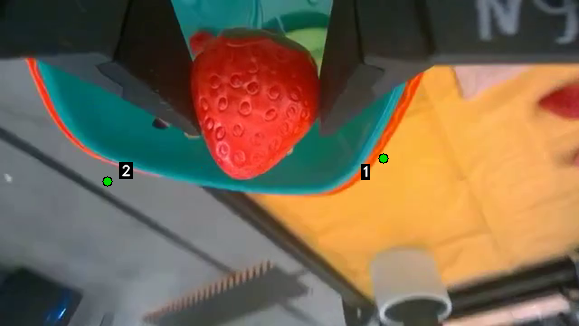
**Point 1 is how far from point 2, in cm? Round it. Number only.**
159

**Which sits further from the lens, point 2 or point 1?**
point 2

